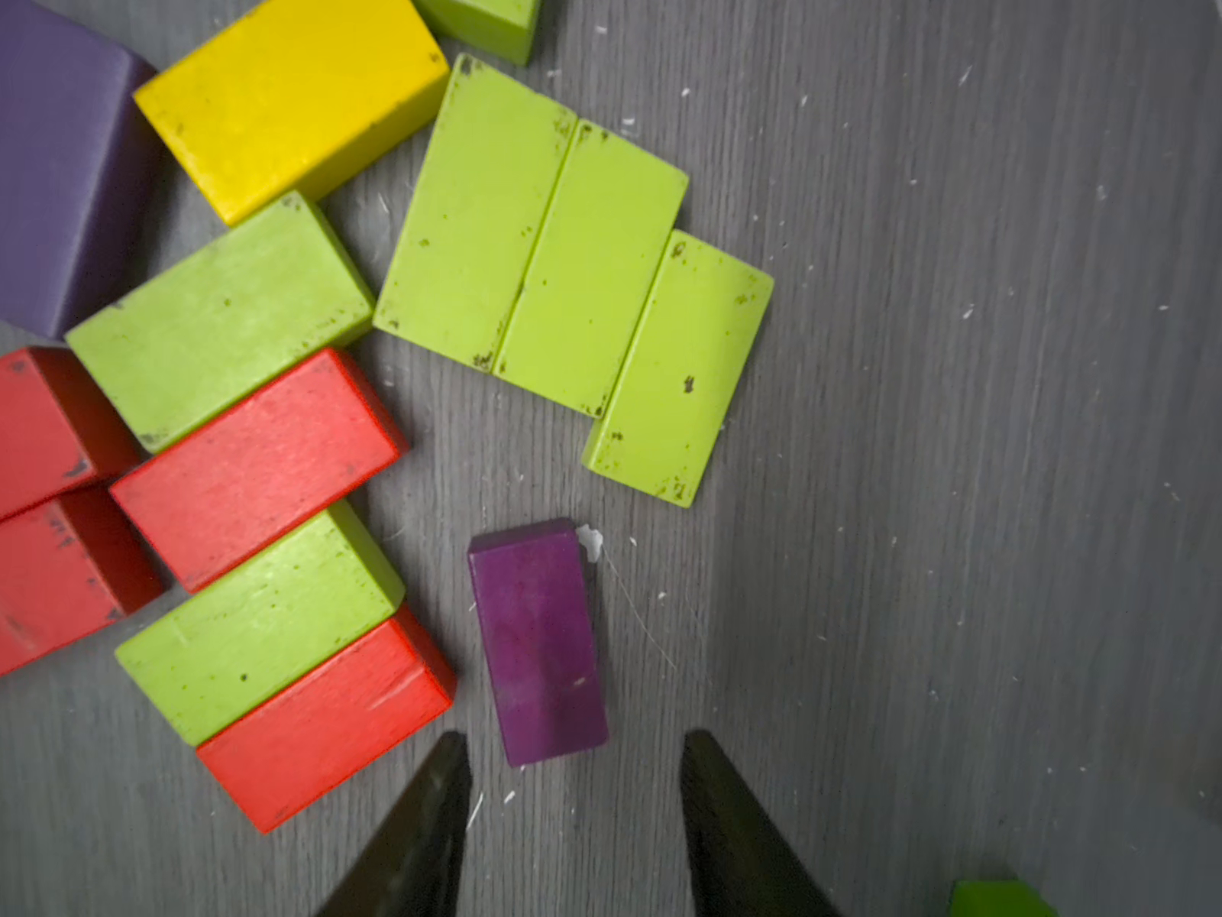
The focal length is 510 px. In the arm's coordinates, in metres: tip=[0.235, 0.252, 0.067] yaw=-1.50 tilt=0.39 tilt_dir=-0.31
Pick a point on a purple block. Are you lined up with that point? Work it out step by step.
Purple block: pixel (527, 571)
Where the gripper would land: (566, 651)
Error right in the picture ≈ -0.011 m
Error up in the picture ≈ 0.021 m
Picture right, in the arm's axes = (cos(yaw), sin(yaw)) = (cos(-1.50), sin(-1.50)) = (0.071, -0.997)
Picture up, in the arm's axes = (-sin(yaw), cos(yaw)) = (0.997, 0.071)
Move = error right × picture right + error up × picture up = -0.011 × (0.071, -0.997) + 0.021 × (0.997, 0.071) = (0.020, 0.012) m
Goal = tip + move = (0.235, 0.252) + (0.020, 0.012) = (0.255, 0.264) m
Length of the move = √(0.020² + 0.012²) = 0.023 m
Lined up (within 0.02 m)? 0.023 ≥ 0.02, so no
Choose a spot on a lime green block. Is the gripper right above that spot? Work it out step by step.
Lime green block: pixel (267, 297)
Where the gripper would land: (566, 651)
Error right in the picture ≈ -0.068 m
Error up in the picture ≈ 0.082 m
Picture right, in the arm's axes = (cos(yaw), sin(yaw)) = (cos(-1.50), sin(-1.50)) = (0.071, -0.997)
Picture up, in the arm's axes = (-sin(yaw), cos(yaw)) = (0.997, 0.071)
Move = error right × picture right + error up × picture up = -0.068 × (0.071, -0.997) + 0.082 × (0.997, 0.071) = (0.077, 0.074) m
Goal = tip + move = (0.235, 0.252) + (0.077, 0.074) = (0.312, 0.326) m
Length of the move = √(0.077² + 0.074²) = 0.107 m
Lined up (within 0.02 m)? 0.107 ≥ 0.02, so no
